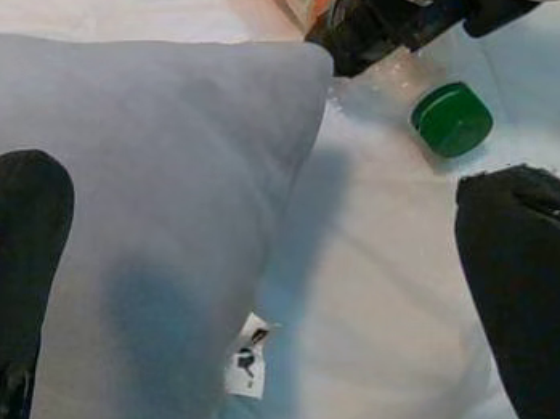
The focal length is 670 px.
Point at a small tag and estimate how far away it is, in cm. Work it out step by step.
Location: (246, 365)
Opposite edges: (242, 395), (254, 316)
Size in the image = sqrt((254 - 242)^2 + (395 - 316)^2) = 80 px
True size: about 2.3 cm
Distance from the camera = focal length * true size / size in the image = 670 * 2.3 / 80 = 19.3 cm
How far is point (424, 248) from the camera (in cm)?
29.3
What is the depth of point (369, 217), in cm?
30.2
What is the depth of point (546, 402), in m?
0.080
